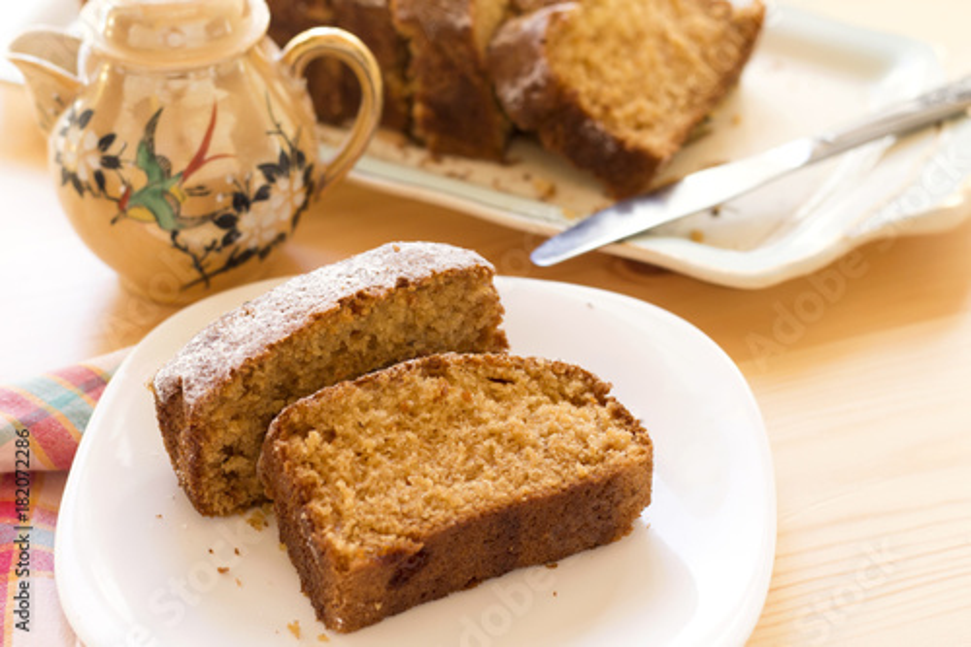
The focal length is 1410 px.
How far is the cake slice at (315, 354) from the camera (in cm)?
40.7
